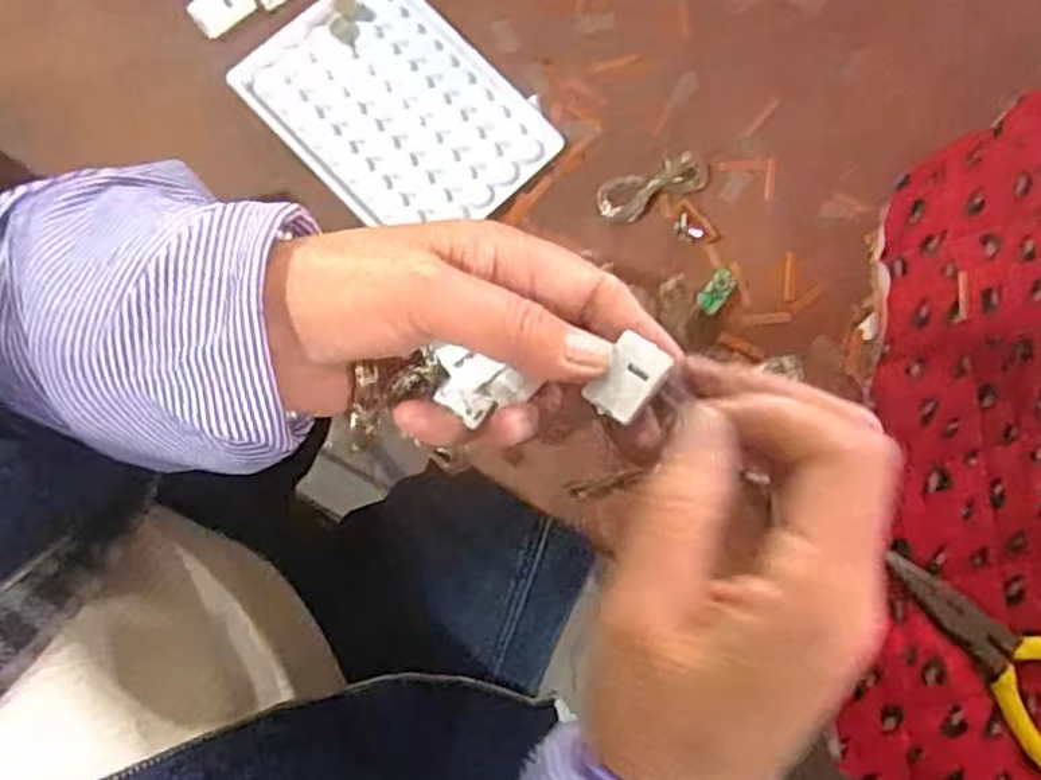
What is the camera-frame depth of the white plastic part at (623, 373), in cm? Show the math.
Edge pixels: (653, 342), (602, 415)
True size parallel to the image plane ≈ 2.9 cm
Size in pixels = √((653 - 602)² + (415 - 342)²) = 89 px
Focal length ≈ 800 px
Distance = focal length × true size / size in pixels = 800 × 2.9 / 89 = 26.1 cm
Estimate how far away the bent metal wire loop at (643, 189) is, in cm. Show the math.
Edge pixels: (597, 210), (708, 169)
True size parallel to the image plane ≈ 5.5 cm
Size in pixels = √((708 - 597)² + (210 - 169)²) = 118 px
Distance = focal length × true size / size in pixels = 800 × 5.5 / 118 = 37.3 cm
